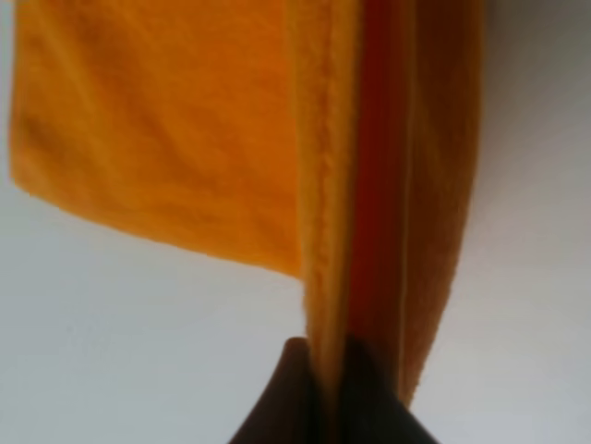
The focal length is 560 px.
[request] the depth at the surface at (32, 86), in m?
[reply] 0.290
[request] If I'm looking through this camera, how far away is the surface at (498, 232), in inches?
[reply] 8.0
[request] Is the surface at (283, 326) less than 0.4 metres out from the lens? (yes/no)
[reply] yes
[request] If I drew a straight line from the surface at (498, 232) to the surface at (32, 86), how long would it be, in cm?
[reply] 23.6
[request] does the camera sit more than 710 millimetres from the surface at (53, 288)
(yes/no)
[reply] no
